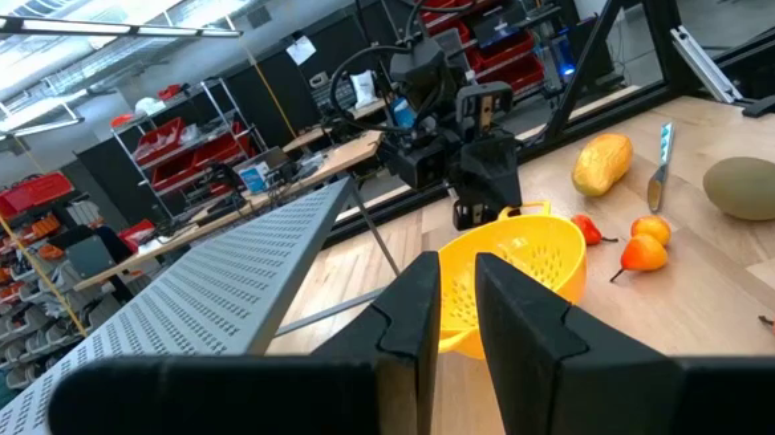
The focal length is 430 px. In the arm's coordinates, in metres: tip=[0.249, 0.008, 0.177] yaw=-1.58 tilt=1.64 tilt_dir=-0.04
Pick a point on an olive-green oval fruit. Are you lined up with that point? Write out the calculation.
Olive-green oval fruit: at (751, 187)
Where the gripper would land if it went straight down: below the image
Gap right in the image ≈ 0.222 m
Gap up in the image ≈ 0.238 m
Image right, in the arm's axes = (cos(yaw), sin(yaw)) = (cos(-1.58), sin(-1.58)) = (-0.009, -1.000)
Image up, in the arm's axes = (-sin(yaw), cos(yaw)) = (1.000, -0.009)
Move = gap right × image right + gap up × image up = 0.222 × (-0.009, -1.000) + 0.238 × (1.000, -0.009) = (0.236, -0.224) m
Target = tip + move = (0.249, 0.008) + (0.236, -0.224) = (0.485, -0.216) m
Distance to move = √(0.236² + (-0.224)²) = 0.325 m
Lined up (within 0.02 m)? 0.325 ≥ 0.02, so no
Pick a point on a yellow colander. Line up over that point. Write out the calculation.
Yellow colander: at (536, 240)
Where the gripper would land if it went straight down: below the image
Gap right in the image ≈ 0.048 m
Gap up in the image ≈ 0.264 m
Image right, in the arm's axes = (cos(yaw), sin(yaw)) = (cos(-1.58), sin(-1.58)) = (-0.009, -1.000)
Image up, in the arm's axes = (-sin(yaw), cos(yaw)) = (1.000, -0.009)
Move = gap right × image right + gap up × image up = 0.048 × (-0.009, -1.000) + 0.264 × (1.000, -0.009) = (0.264, -0.050) m
Target = tip + move = (0.249, 0.008) + (0.264, -0.050) = (0.513, -0.042) m
Distance to move = √(0.264² + (-0.050)²) = 0.269 m
Lined up already (within 0.02 m)? 0.269 ≥ 0.02, so no
